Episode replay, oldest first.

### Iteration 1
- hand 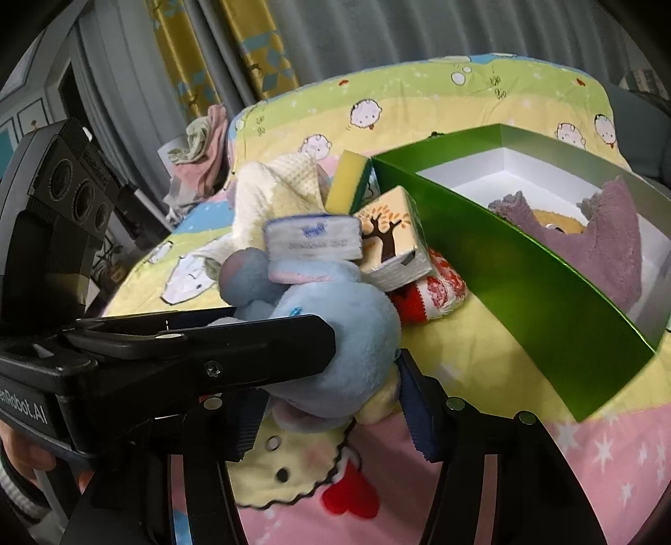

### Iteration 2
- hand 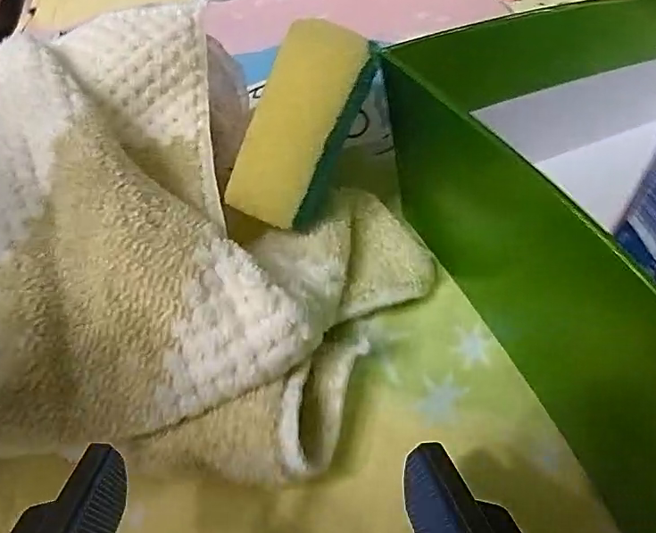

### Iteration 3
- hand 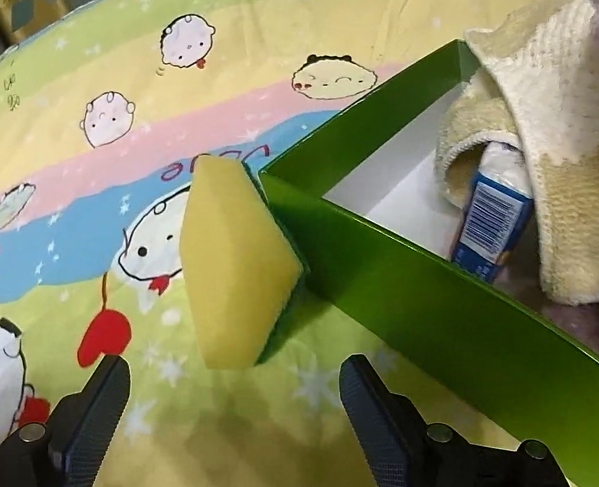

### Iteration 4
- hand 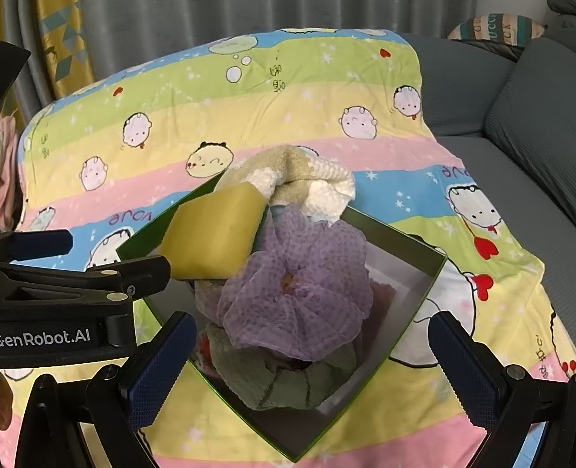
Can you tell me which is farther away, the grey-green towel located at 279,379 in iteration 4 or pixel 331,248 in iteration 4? Probably pixel 331,248 in iteration 4.
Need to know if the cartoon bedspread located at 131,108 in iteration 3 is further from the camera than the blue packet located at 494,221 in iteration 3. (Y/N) Y
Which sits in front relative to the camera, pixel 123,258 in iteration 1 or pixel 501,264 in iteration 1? Pixel 501,264 in iteration 1, it seems.
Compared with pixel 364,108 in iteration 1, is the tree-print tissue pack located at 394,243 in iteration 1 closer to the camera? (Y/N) Y
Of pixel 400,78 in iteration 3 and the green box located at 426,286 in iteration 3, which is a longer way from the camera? The more distant is pixel 400,78 in iteration 3.
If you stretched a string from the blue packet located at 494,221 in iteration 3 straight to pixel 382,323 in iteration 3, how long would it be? They're about 6 cm apart.
